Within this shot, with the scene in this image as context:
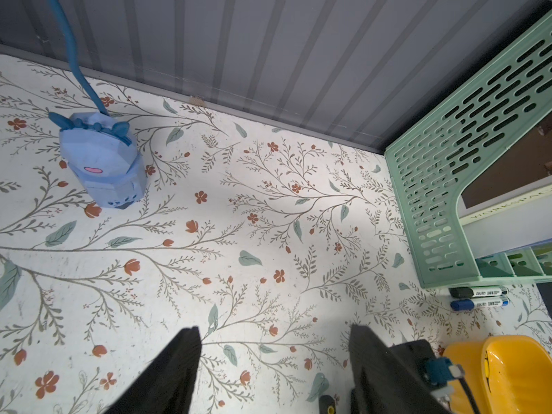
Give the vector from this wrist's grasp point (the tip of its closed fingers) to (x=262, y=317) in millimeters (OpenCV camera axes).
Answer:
(-14, 71, 177)

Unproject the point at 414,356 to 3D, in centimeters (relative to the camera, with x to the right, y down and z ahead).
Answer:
(11.3, 11.4, 19.2)

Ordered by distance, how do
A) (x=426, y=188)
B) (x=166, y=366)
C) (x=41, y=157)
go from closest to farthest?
1. (x=166, y=366)
2. (x=41, y=157)
3. (x=426, y=188)

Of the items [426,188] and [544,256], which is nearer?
[426,188]

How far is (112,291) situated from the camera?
228 millimetres

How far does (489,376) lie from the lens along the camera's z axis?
362mm

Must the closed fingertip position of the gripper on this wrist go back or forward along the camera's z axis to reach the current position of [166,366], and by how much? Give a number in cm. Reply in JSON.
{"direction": "back", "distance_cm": 2.5}

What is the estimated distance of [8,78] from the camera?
264mm

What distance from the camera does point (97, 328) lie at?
0.21 m

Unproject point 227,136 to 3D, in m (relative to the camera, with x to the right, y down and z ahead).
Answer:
(-0.074, -0.100, 0.349)

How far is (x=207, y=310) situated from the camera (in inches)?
9.98

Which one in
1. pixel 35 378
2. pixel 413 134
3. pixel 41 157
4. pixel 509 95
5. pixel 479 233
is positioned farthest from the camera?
pixel 413 134

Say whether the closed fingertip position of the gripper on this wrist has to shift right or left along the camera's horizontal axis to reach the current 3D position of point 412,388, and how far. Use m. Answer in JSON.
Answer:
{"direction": "right", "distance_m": 0.038}

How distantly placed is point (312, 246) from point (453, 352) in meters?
0.25

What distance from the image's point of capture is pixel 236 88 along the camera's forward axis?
1.220ft

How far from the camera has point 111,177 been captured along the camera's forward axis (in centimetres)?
20.9

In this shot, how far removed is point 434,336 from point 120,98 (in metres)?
0.55

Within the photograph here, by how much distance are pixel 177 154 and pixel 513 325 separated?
0.64 meters

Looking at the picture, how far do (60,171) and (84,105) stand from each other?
0.09 meters

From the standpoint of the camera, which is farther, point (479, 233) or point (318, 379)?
point (479, 233)

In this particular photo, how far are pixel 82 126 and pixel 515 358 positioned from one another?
0.61 meters

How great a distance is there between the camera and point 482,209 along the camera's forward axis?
316mm

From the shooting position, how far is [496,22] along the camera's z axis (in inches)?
11.72

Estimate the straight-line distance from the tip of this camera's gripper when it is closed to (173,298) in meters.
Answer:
0.19

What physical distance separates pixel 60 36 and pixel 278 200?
13.75 inches

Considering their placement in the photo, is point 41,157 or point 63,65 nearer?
point 41,157

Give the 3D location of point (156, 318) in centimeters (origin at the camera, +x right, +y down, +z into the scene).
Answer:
(-12.2, 10.7, 23.4)
